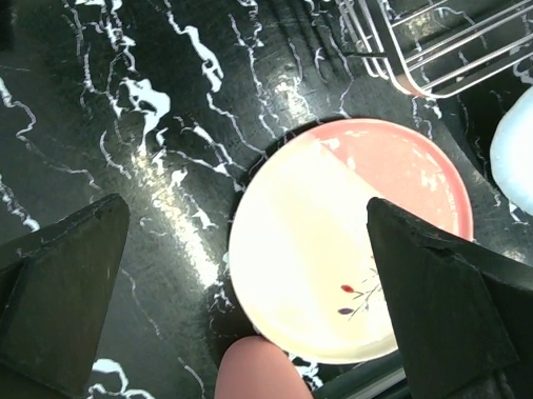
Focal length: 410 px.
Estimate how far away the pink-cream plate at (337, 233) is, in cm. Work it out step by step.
True span ≈ 20.6 cm
Edges: (266, 337), (412, 130)
Span in pixels = √((412 - 266)² + (337 - 130)²) = 253 px
Depth = focal length × true span / span in pixels = 410 × 20.6 / 253 = 33.4 cm
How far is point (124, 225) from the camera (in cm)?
14.5
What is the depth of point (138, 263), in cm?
32.5
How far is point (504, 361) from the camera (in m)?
0.070
